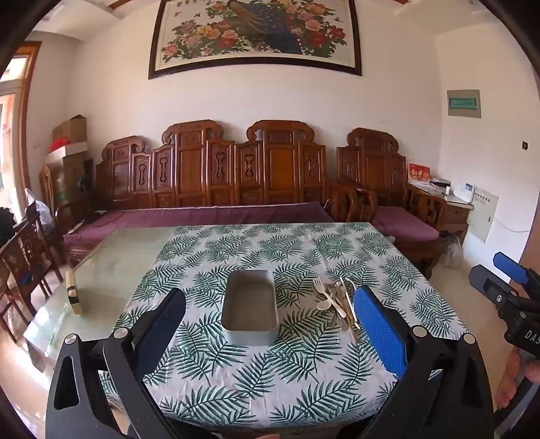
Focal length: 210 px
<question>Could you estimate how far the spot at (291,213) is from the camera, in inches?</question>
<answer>Roughly 54.6 in from the viewpoint.</answer>
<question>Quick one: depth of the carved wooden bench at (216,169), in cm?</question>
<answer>Roughly 150.8 cm from the viewpoint.</answer>
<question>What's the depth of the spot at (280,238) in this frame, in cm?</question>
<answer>About 83.7 cm.</answer>
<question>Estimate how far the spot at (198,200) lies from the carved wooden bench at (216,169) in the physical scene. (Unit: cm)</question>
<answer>About 27.7 cm, straight-line.</answer>
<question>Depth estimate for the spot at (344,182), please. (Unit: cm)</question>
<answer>The camera is 148.4 cm from the spot at (344,182).</answer>
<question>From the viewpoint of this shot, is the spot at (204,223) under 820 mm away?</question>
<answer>no</answer>
